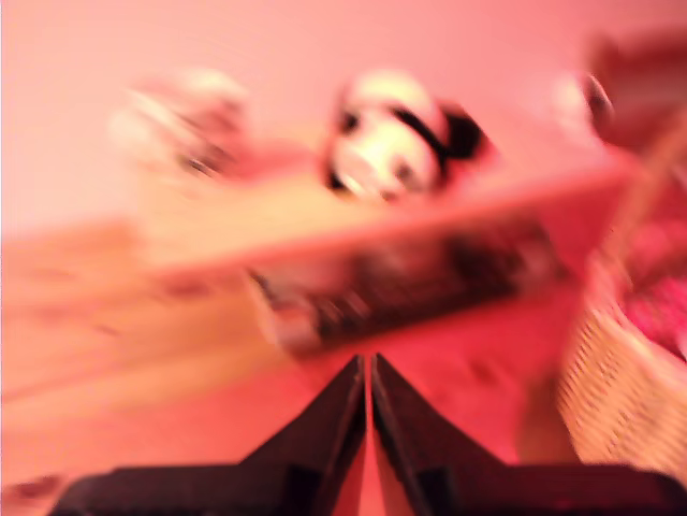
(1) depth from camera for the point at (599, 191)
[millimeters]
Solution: roughly 460 millimeters
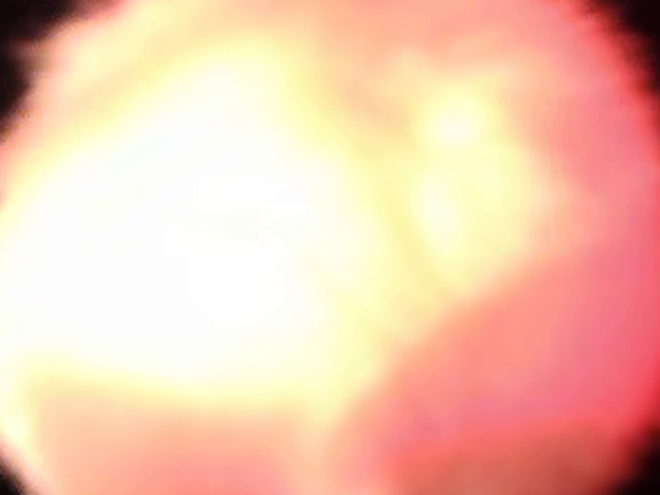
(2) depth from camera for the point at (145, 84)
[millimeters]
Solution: roughly 90 millimeters
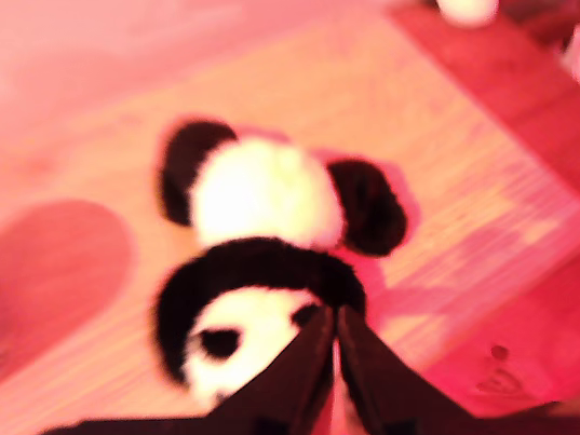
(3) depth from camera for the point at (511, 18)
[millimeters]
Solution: roughly 707 millimeters
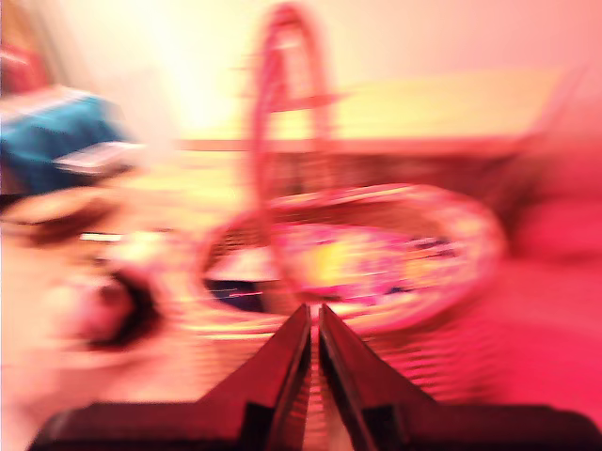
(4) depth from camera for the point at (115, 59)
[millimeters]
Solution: roughly 1247 millimeters
